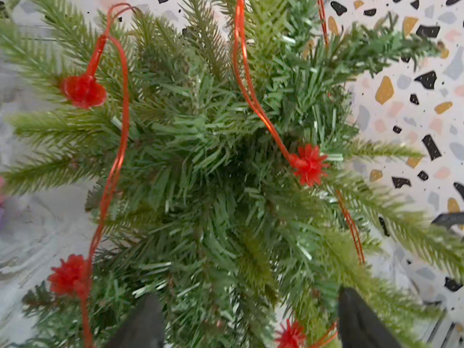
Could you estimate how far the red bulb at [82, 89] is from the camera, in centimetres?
14.2
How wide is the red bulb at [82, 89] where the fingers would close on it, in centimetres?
1.5
